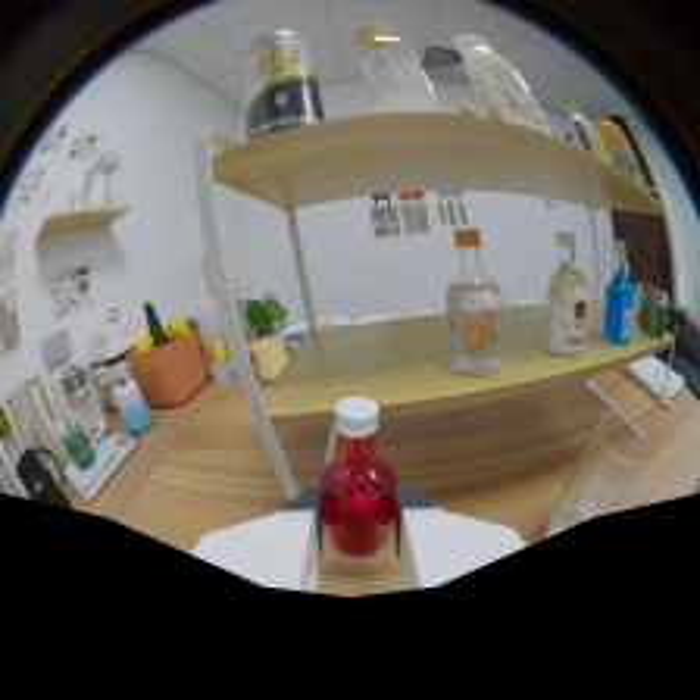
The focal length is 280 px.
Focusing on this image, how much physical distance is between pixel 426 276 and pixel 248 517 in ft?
6.246

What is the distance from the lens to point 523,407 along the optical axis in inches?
14.14

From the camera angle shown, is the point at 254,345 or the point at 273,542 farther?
the point at 254,345

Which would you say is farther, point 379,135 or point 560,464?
point 560,464

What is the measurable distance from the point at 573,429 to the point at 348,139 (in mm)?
423

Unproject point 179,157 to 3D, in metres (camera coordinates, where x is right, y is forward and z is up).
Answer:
(-0.900, 0.922, 1.027)

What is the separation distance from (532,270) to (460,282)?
2246 mm

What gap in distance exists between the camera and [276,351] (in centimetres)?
58.0

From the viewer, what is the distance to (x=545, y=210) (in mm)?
1589

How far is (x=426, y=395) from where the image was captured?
0.163 m

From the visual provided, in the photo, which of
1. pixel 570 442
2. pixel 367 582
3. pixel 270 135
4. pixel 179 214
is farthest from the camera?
pixel 179 214

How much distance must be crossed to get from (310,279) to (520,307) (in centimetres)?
176.5

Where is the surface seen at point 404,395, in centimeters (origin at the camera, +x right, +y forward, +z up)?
(3.4, 16.7, -2.7)

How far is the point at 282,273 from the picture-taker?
192.6 centimetres

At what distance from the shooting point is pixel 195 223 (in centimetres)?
117.1

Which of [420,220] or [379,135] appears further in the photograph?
[420,220]

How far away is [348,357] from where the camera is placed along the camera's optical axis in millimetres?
243

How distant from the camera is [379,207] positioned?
172.7 centimetres

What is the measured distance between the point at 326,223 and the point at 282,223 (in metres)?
0.325

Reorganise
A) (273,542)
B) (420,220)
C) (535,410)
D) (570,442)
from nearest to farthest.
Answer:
(273,542)
(570,442)
(535,410)
(420,220)

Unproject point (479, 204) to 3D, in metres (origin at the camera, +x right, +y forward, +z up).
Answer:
(0.967, 1.654, 1.102)

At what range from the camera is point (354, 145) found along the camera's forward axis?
129 mm

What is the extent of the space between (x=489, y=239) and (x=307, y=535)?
7.141 ft
